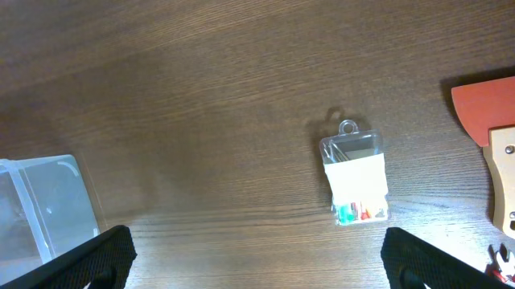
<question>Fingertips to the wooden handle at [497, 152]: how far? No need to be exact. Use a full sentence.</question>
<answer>From the end effector fingertips to the wooden handle it is 33 cm.</answer>
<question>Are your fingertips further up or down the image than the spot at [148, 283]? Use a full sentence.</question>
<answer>The fingertips are further up in the image.</answer>
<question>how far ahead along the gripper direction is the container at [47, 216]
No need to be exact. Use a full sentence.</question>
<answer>The forward offset of the container at [47, 216] from the gripper's fingertips along the gripper's axis is 19 cm.</answer>
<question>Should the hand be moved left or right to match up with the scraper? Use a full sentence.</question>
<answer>The side of the gripper that the scraper is on is the right.</answer>
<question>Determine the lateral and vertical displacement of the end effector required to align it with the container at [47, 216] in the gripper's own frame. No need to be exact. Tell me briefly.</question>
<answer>It's 27 cm left and 16 cm down.</answer>
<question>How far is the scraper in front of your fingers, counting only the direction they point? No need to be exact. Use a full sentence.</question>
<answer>The axial distance from the jaws to the scraper is 21 cm.</answer>
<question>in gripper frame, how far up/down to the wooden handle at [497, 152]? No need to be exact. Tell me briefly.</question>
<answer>Move the gripper 6 cm down.</answer>
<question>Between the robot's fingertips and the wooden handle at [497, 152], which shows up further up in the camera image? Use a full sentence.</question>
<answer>The wooden handle at [497, 152] is further up in the camera image.</answer>
